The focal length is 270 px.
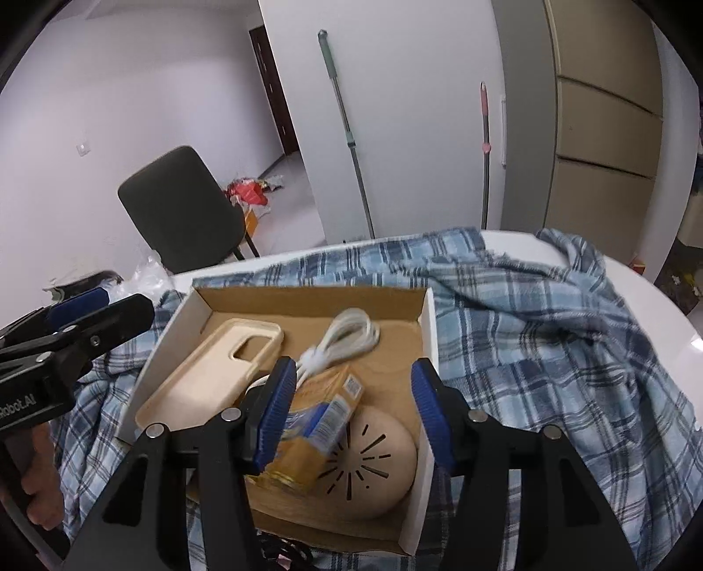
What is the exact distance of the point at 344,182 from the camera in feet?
3.997

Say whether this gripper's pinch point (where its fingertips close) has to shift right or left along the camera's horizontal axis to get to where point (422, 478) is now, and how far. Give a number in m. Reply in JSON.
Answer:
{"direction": "right", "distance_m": 0.037}

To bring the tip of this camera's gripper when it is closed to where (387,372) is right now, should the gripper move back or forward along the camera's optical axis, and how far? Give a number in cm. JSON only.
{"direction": "forward", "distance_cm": 7.1}

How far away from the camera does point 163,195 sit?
2.442ft

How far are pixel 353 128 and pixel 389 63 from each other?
34.5 cm

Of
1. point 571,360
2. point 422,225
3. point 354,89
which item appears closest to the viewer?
point 571,360

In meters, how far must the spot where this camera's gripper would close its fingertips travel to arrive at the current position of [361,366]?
0.082

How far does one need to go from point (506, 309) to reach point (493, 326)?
17 millimetres

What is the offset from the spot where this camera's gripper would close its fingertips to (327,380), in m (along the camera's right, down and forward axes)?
(-0.016, 0.020, 0.041)

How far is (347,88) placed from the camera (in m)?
0.886

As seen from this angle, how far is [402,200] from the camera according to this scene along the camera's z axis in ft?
4.044

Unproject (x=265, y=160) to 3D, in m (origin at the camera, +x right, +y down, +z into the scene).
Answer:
(-1.119, -1.737, 3.117)

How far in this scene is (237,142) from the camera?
2502 millimetres

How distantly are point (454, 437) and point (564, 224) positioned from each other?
3.166ft

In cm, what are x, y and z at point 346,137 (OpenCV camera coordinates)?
(-2.0, -68.8, 104.9)

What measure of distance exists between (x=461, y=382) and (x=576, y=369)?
100mm

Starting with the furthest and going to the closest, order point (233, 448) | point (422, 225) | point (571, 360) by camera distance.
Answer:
point (422, 225) → point (571, 360) → point (233, 448)

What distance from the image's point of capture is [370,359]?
211 millimetres

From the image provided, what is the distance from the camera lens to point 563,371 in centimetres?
15.9

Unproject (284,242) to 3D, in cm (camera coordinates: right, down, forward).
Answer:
(-47.0, -36.1, 184.9)

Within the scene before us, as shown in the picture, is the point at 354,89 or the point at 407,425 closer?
the point at 407,425

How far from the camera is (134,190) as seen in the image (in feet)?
2.199

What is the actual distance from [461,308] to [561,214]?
31.24 inches

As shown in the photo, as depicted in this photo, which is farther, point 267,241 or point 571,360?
point 267,241

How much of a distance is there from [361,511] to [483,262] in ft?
0.755

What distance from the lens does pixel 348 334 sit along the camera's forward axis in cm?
21.3

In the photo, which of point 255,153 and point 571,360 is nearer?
point 571,360
